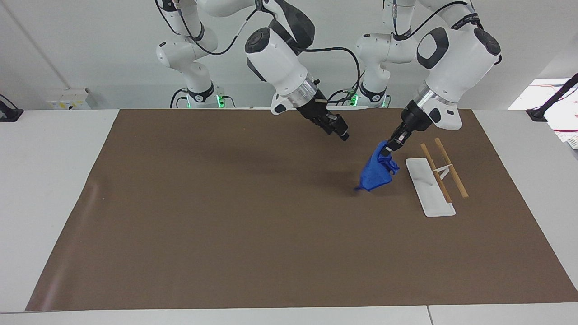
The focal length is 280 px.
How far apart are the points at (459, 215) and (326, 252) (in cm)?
48.9
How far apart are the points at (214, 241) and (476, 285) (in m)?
0.808
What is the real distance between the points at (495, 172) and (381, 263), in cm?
61.6
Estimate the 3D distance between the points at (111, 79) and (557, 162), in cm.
239.5
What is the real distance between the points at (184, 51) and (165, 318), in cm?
91.8
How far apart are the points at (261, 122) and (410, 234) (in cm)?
72.6
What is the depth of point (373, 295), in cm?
80.4
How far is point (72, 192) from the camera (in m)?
0.978
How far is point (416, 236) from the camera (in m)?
0.909
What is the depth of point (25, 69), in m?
1.700
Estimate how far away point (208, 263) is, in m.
0.849
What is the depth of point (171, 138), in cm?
113.5
